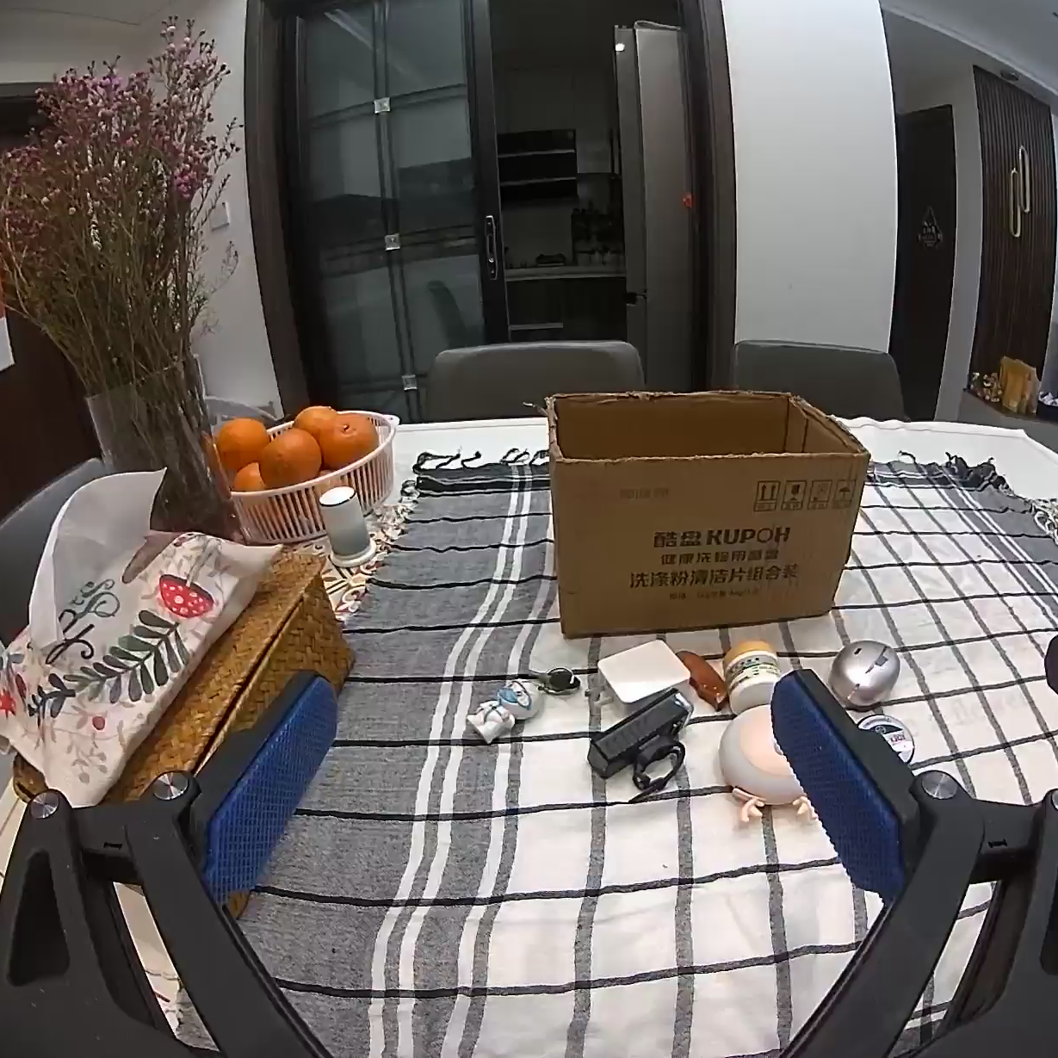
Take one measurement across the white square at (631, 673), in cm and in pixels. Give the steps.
Real size ≈ 5.8 cm
Edges: (600, 679), (683, 664)
Apparent size = √((683 − 600)² + (679 − 664)²) = 84 px
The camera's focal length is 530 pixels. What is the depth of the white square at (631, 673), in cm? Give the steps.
Distance from the camera = focal length × real size / apparent size = 530 × 5.8 / 84 = 36.6 cm
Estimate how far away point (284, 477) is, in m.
0.504
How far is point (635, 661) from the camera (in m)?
0.355
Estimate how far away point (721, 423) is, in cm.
46.2
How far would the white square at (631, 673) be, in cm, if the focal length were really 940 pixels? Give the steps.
Distance from the camera = focal length × real size / apparent size = 940 × 5.8 / 84 = 64.9 cm
